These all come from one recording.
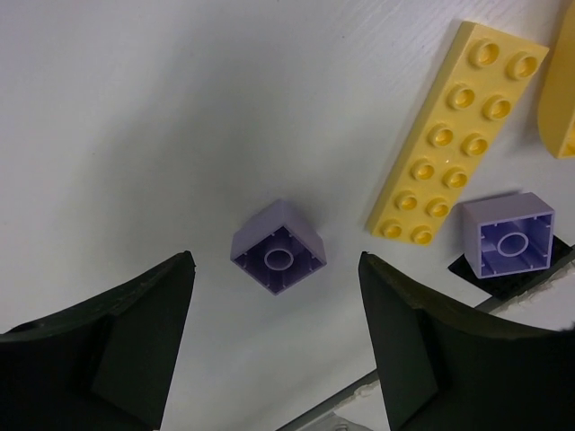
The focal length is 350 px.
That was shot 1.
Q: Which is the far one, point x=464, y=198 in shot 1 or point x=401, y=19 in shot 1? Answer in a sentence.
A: Measured from the camera, the farther of point x=464, y=198 in shot 1 and point x=401, y=19 in shot 1 is point x=464, y=198 in shot 1.
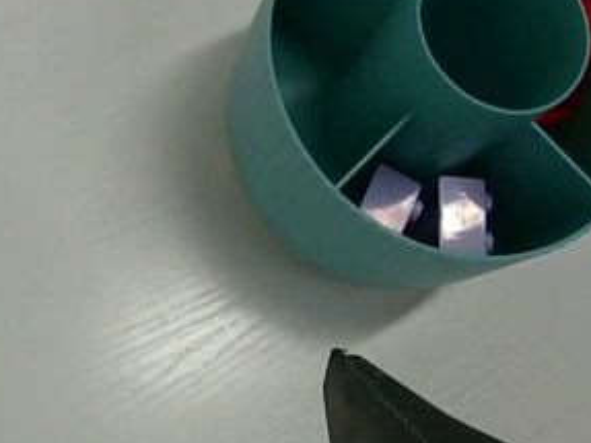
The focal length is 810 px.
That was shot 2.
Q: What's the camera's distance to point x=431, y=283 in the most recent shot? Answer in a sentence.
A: Point x=431, y=283 in the most recent shot is at a depth of 32.7cm.
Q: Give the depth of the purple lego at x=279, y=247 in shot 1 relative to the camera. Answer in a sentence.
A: From the lens, the purple lego at x=279, y=247 in shot 1 is about 15.6cm away.
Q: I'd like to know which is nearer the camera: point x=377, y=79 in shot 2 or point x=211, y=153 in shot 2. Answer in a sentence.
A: Of point x=377, y=79 in shot 2 and point x=211, y=153 in shot 2, the one in front from the camera's view is point x=377, y=79 in shot 2.
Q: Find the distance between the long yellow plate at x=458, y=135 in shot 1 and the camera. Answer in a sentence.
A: The camera is separated from the long yellow plate at x=458, y=135 in shot 1 by 14.3cm.
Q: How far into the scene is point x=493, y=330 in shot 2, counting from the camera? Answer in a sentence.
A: The photo places point x=493, y=330 in shot 2 at a depth of 38.4cm.
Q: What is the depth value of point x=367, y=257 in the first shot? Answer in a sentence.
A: The photo places point x=367, y=257 in the first shot at a depth of 13.8cm.
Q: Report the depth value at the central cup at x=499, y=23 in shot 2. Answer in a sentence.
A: The camera sees the central cup at x=499, y=23 in shot 2 at a depth of 32.1cm.
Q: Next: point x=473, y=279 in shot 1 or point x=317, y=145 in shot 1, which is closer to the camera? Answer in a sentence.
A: Of point x=473, y=279 in shot 1 and point x=317, y=145 in shot 1, nearest the camera position is point x=317, y=145 in shot 1.
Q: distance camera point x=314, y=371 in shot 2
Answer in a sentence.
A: Relative to the camera, point x=314, y=371 in shot 2 sits at a depth of 35.4cm.
